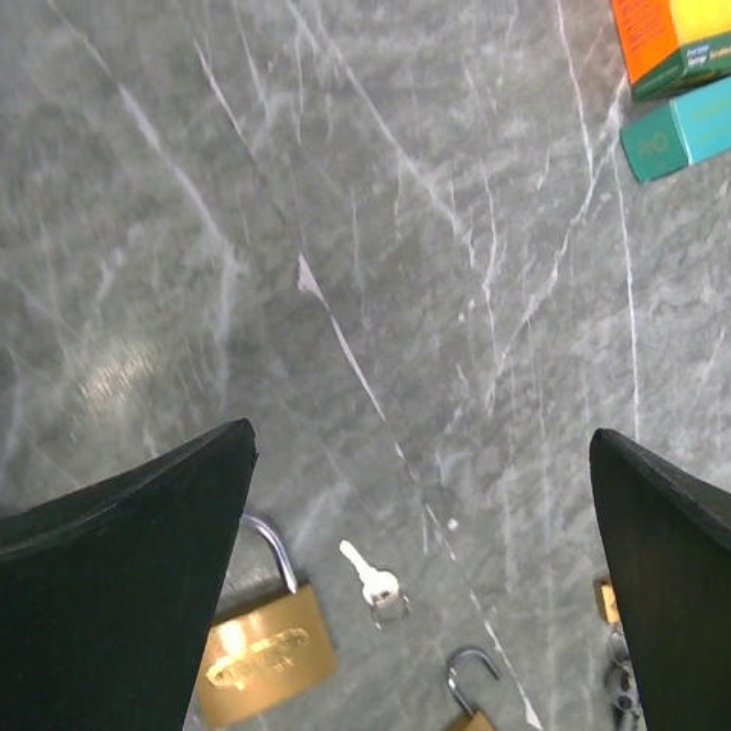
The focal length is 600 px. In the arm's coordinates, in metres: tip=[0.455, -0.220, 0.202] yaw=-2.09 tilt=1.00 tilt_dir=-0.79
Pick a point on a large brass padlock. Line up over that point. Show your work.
Large brass padlock: pixel (264, 654)
Going straight down, the gripper lands at: (306, 422)
Gap right in the picture ≈ -0.020 m
Gap up in the picture ≈ -0.115 m
Picture right, in the arm's axes = (cos(yaw), sin(yaw)) = (cos(-2.09), sin(-2.09)) = (-0.496, -0.868)
Picture up, in the arm's axes = (-sin(yaw), cos(yaw)) = (0.868, -0.496)
Move = gap right × picture right + gap up × picture up = -0.020 × (-0.496, -0.868) + (-0.115) × (0.868, -0.496) = (-0.090, 0.074) m
New position = tip + move = (0.455, -0.220) + (-0.090, 0.074) = (0.365, -0.146) m
Distance to move = √((-0.090)² + 0.074²) = 0.117 m
Already lined up (within 0.02 m)? 0.117 ≥ 0.02, so no
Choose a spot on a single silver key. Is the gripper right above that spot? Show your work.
Single silver key: pixel (370, 576)
Going straight down, the gripper lands at: (306, 422)
Gap right in the picture ≈ 0.038 m
Gap up in the picture ≈ -0.087 m
Picture right, in the arm's axes = (cos(yaw), sin(yaw)) = (cos(-2.09), sin(-2.09)) = (-0.496, -0.868)
Picture up, in the arm's axes = (-sin(yaw), cos(yaw)) = (0.868, -0.496)
Move = gap right × picture right + gap up × picture up = 0.038 × (-0.496, -0.868) + (-0.087) × (0.868, -0.496) = (-0.094, 0.010) m
New position = tip + move = (0.455, -0.220) + (-0.094, 0.010) = (0.361, -0.210) m
Distance to move = √((-0.094)² + 0.010²) = 0.095 m
Lined up (within 0.02 m)? 0.095 ≥ 0.02, so no
